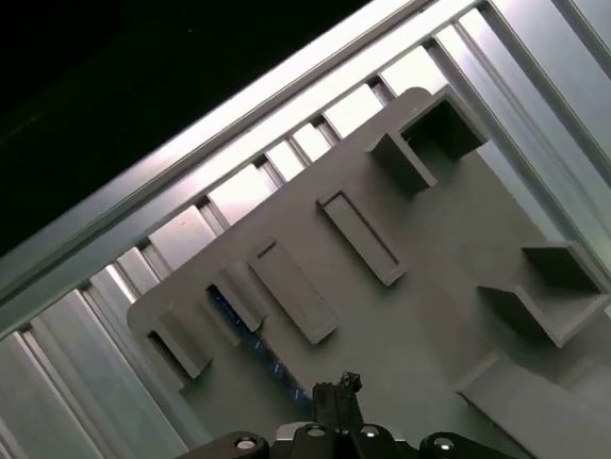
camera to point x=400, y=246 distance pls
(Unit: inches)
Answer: 9.0 in
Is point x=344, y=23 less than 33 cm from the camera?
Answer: yes
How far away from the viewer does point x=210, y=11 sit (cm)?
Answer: 94.3 cm
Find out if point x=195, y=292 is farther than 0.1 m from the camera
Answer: yes
